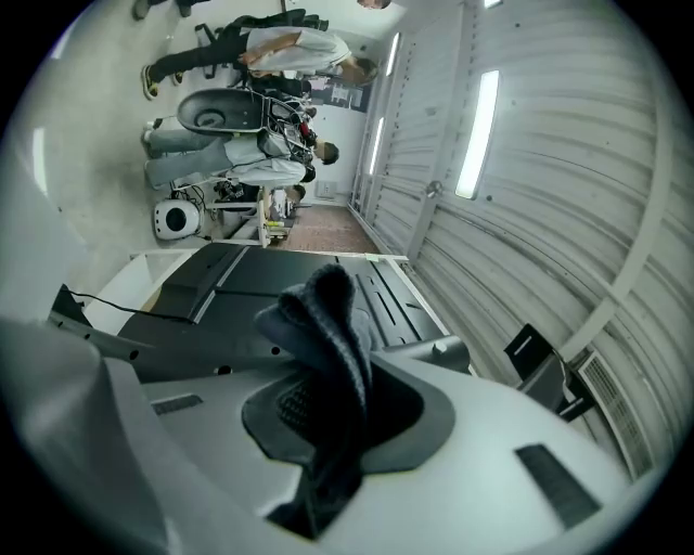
[request] Depth order question: does the point at x=389, y=235 come after the point at x=484, y=310 going away from the camera? True or false?
[reply] True
[request] From the camera's point of view, which is nearer: the point at x=490, y=336 or the point at x=399, y=223?
[reply] The point at x=490, y=336
[request] Checking: how far is the point at x=317, y=369 from my camera right now, in m?
[reply] 0.08 m
[request] Distance from camera: which is greater, the point at x=448, y=310 or the point at x=407, y=175?
[reply] The point at x=407, y=175
